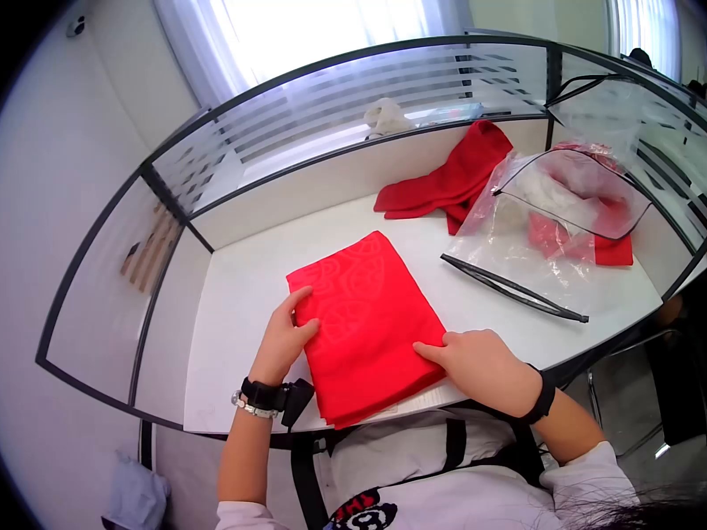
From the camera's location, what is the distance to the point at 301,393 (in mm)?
332

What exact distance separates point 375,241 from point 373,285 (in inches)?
3.80

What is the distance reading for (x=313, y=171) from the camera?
0.782m

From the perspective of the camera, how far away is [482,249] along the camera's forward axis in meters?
0.434

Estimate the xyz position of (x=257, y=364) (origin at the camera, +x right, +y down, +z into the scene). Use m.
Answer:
(-0.129, 0.128, 0.323)

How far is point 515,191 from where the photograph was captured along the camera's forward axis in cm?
41.2

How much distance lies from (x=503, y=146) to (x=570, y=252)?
28.2 cm

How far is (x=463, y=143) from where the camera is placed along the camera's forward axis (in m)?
0.526

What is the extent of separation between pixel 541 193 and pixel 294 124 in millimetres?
509

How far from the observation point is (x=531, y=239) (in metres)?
0.403

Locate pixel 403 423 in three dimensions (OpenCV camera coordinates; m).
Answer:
(0.080, 0.264, 0.393)

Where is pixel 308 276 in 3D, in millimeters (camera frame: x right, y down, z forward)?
(-81, 21, 481)

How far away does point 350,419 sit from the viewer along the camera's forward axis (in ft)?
1.102

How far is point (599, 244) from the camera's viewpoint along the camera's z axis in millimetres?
326

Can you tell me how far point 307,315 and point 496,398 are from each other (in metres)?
0.296

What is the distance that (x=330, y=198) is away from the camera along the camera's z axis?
2.650 ft
